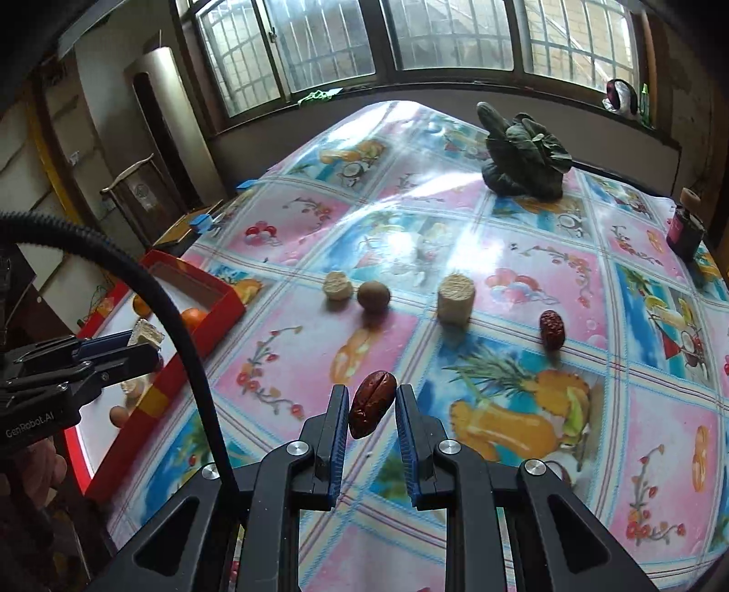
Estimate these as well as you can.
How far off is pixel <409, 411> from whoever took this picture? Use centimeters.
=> Approximately 9.8 cm.
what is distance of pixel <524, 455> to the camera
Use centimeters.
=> I'd estimate 13.1 cm.
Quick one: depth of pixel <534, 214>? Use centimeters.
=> Close to 27.3 cm.
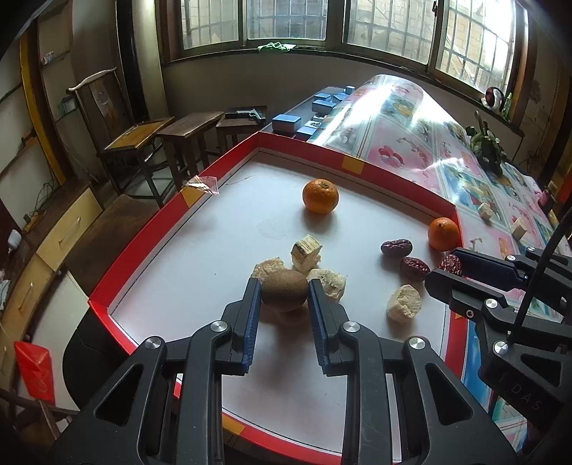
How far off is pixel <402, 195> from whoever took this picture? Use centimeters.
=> Approximately 22.8 cm.
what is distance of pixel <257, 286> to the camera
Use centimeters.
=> I'd estimate 11.2 cm.
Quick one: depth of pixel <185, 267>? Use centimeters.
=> Close to 16.4 cm.
